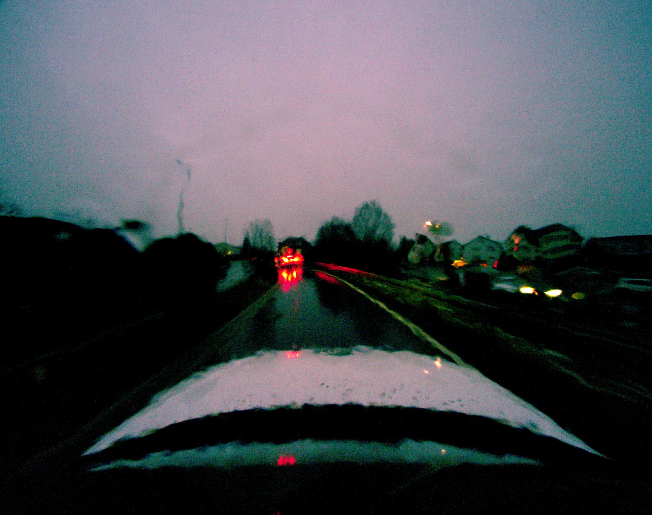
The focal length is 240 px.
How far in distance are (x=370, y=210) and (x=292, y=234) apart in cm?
4101

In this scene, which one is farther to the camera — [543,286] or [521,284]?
[521,284]

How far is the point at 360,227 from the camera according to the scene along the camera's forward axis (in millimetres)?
22876

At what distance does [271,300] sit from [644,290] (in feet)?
95.4

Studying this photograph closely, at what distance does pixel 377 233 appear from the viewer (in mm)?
23063

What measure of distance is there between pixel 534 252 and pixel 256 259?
89.1 meters

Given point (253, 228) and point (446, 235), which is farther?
point (253, 228)

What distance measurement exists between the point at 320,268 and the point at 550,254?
267ft

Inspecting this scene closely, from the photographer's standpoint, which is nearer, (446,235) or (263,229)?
(446,235)

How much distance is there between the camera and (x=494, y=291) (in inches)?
757

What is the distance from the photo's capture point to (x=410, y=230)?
7005mm

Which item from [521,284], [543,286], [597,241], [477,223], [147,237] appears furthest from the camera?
[597,241]

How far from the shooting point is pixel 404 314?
6.52m

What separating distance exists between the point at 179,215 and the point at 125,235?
3.33 meters

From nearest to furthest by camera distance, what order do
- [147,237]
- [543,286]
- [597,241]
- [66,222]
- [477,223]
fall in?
[477,223] → [66,222] → [147,237] → [543,286] → [597,241]

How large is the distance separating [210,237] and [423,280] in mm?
31240

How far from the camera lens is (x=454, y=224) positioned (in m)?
6.93

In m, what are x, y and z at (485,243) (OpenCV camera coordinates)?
(48.23, -3.78, 75.86)

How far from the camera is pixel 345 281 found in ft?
47.9

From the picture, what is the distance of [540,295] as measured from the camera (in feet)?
54.6

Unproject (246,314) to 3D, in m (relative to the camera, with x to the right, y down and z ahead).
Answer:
(-2.14, 1.46, 6.18)

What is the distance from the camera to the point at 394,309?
6959mm

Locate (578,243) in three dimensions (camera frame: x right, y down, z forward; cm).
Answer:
(7437, -383, 7312)
